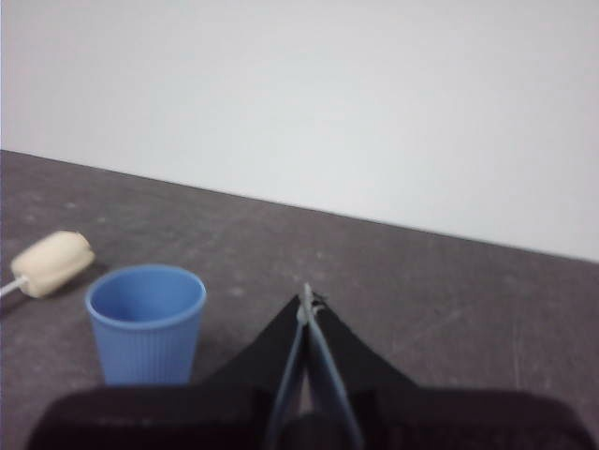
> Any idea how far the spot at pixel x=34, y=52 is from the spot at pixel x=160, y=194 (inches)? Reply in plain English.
Looks like 13.9 in.
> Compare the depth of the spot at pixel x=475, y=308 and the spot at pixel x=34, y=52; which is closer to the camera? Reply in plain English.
The spot at pixel x=475, y=308, I think.
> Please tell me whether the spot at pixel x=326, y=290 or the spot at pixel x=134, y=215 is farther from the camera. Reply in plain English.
Probably the spot at pixel x=134, y=215.
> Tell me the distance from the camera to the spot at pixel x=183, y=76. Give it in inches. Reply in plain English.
I'd estimate 29.3 in.
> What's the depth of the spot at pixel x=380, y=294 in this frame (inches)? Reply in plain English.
About 21.7 in.
